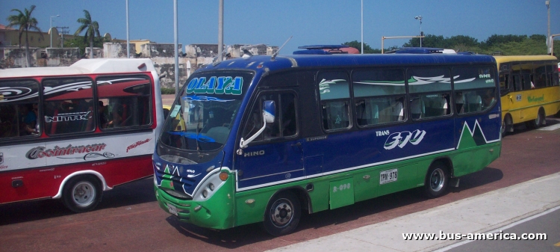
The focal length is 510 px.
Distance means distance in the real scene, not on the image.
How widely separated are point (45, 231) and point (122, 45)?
21.4m

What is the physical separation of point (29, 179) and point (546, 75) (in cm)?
2065

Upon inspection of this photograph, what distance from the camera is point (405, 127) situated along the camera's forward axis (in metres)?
9.50

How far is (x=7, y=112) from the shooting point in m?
8.75

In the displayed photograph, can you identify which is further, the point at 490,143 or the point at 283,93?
the point at 490,143

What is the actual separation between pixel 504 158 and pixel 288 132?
382 inches

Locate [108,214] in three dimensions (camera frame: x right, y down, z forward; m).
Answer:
(-3.20, 1.65, 9.48)

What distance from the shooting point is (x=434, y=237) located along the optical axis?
24.2 feet

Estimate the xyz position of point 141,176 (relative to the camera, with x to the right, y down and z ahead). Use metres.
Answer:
(-2.78, 1.00, 10.16)

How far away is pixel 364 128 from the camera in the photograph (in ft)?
29.0

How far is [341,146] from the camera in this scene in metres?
8.44

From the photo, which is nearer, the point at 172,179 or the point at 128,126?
the point at 172,179

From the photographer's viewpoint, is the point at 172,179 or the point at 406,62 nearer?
the point at 172,179

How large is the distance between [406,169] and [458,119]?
1.94 meters

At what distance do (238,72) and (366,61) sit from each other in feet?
8.35

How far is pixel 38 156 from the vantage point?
29.5 feet

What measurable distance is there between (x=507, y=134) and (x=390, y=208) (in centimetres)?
1261

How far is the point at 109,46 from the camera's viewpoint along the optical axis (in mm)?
27703

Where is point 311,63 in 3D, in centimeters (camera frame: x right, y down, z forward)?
(51, -100, 820)

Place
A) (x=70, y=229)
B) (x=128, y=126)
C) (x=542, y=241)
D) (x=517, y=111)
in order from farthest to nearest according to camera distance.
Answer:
1. (x=517, y=111)
2. (x=128, y=126)
3. (x=70, y=229)
4. (x=542, y=241)

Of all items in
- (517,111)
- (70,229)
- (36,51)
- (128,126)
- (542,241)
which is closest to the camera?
(542,241)

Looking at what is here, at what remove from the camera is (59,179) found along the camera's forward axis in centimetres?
922

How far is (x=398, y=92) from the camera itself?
9.49 m
